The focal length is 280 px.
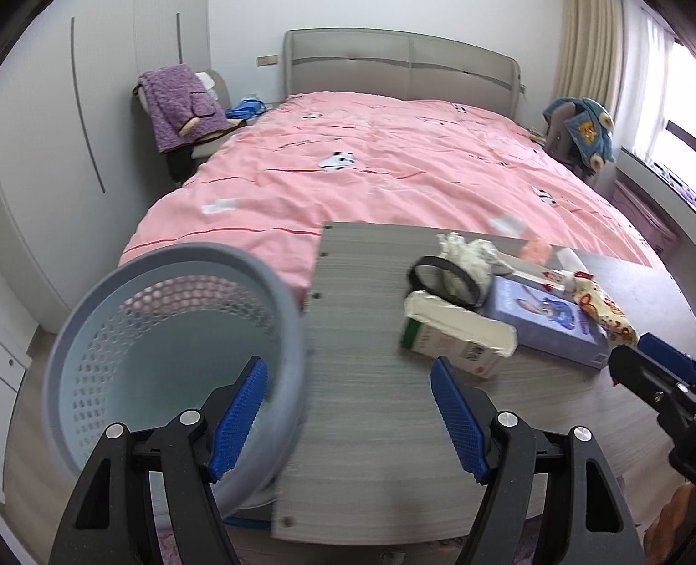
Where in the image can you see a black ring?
(443,282)

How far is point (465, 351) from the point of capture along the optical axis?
18.0 cm

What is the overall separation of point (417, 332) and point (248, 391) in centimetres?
13.1

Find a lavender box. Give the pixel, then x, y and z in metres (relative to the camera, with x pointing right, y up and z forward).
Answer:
(548, 323), at (0.165, -0.032, 0.187)

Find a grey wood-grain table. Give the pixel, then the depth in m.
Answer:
(371, 396), 0.182 m

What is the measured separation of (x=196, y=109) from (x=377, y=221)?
122.7 cm

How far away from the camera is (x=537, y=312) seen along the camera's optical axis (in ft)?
0.64

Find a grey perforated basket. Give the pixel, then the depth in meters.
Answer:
(120, 332), 0.240 meters

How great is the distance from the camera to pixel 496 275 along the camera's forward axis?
0.739 feet

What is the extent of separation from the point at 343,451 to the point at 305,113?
143.6 cm

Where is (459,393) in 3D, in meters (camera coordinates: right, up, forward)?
(0.038, -0.037, 0.084)

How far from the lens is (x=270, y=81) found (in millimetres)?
1801

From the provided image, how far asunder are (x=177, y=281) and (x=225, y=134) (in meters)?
1.32

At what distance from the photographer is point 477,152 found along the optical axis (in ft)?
2.69

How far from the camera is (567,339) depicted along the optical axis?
18.1 centimetres

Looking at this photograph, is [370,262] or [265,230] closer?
[370,262]

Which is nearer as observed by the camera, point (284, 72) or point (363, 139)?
point (363, 139)

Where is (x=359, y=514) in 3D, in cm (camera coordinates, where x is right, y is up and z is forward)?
(0.7, -13.7, 12.4)

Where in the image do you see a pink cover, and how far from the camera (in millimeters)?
(371, 168), 624 millimeters

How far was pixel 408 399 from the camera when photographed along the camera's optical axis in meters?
0.18

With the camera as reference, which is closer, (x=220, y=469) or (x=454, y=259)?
(x=220, y=469)

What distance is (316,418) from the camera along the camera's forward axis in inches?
6.70
